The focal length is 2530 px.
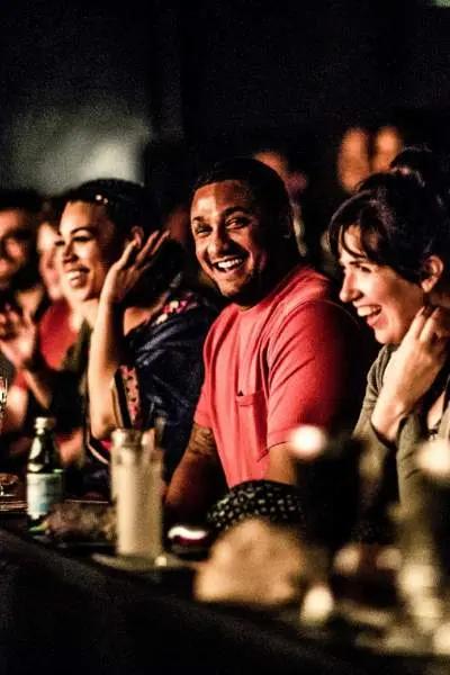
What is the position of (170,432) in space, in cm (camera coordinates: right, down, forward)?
(-11, 19, 506)

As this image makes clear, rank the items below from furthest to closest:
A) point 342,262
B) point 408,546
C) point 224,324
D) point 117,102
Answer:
point 117,102
point 224,324
point 342,262
point 408,546

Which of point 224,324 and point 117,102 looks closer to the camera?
point 224,324

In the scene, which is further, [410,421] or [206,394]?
[206,394]

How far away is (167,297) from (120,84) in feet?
2.67

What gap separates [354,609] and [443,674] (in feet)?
1.99

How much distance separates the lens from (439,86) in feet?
12.3

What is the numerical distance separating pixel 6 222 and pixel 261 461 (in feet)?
6.77

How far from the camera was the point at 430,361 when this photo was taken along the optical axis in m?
3.63

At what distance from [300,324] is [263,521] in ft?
1.94

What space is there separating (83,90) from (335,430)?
2.16 m

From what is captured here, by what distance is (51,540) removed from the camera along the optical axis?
4.69 metres

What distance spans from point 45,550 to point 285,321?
2.05 feet

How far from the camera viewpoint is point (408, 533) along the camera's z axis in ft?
10.7

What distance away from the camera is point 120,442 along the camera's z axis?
13.8 ft

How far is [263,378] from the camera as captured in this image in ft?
14.6

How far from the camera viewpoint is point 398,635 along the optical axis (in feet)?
10.1

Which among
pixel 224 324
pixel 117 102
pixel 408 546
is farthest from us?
pixel 117 102

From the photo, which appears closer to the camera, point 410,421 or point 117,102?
point 410,421

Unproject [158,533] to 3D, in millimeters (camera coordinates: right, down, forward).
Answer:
(-111, 326, 4203)

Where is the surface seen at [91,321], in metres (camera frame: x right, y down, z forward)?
(-0.30, -0.04, 5.78)

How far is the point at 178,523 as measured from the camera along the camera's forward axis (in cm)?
469

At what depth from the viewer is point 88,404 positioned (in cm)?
581
